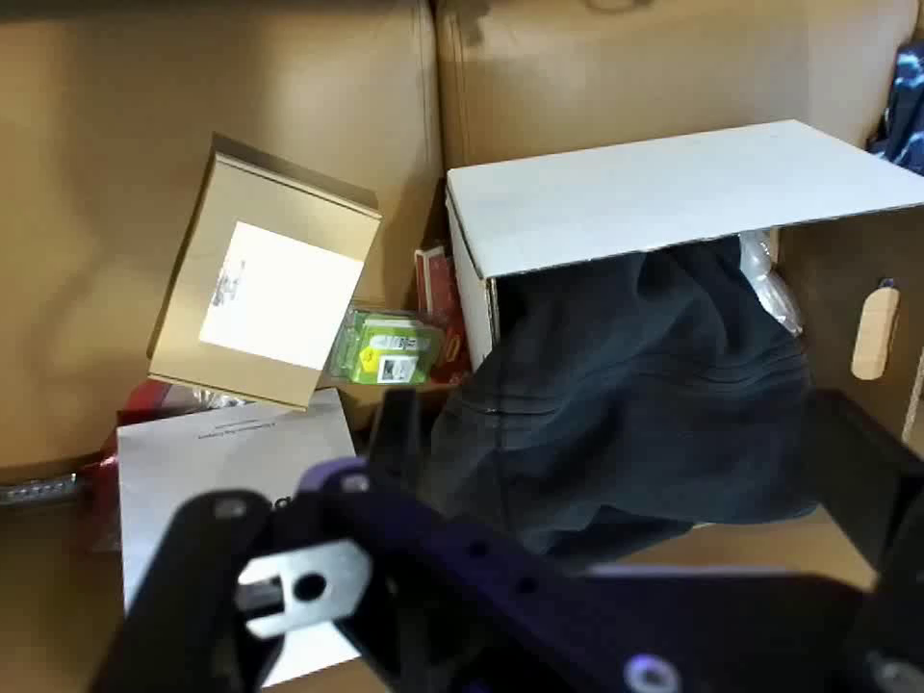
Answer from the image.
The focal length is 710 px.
**Question:** Please, the length of the box at (278,237) (inches)? Format: JSON
**Answer:** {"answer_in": 9.1}

**Question:** is the box at (278,237) thinner than 10 inches across
Format: JSON
**Answer:** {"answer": true}

**Question:** Please estimate how far the box at (278,237) lies from the cloth at (616,431). In inches, please. Format: JSON
**Answer:** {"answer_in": 14.6}

